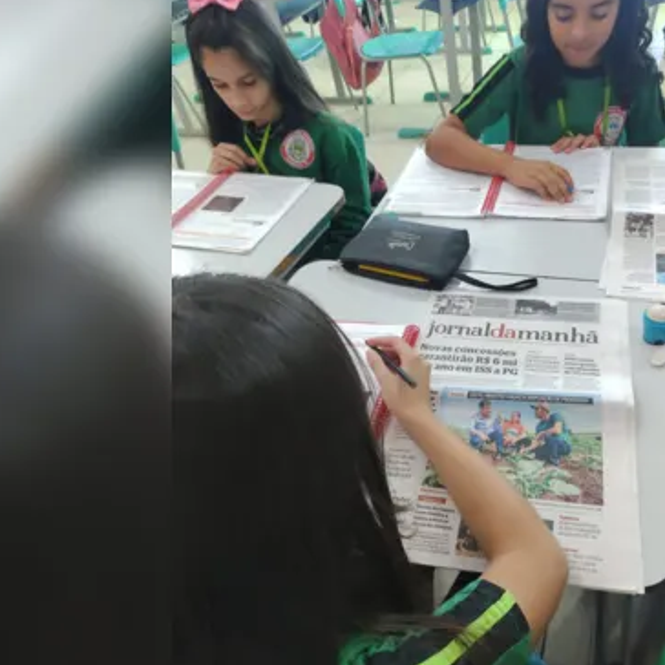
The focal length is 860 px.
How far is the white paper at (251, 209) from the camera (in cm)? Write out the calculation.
Edges: (173, 179), (314, 182)
Actual size ≈ 23.3 cm
Apparent size = √((314 − 173)² + (182 − 179)²) = 141 px
Depth = focal length × actual size ÷ apparent size = 860 × 23.3 ÷ 141 = 142.1 cm
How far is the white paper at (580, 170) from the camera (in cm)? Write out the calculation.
Edges: (499, 187), (609, 191)
Actual size ≈ 18.3 cm
Apparent size = √((609 − 499)² + (191 − 187)²) = 110 px
Depth = focal length × actual size ÷ apparent size = 860 × 18.3 ÷ 110 = 143.1 cm
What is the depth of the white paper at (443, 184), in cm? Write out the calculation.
Edges: (392, 185), (490, 185)
Actual size ≈ 16.5 cm
Apparent size = 490 − 392 = 98 px
Depth = focal length × actual size ÷ apparent size = 860 × 16.5 ÷ 98 = 144.8 cm
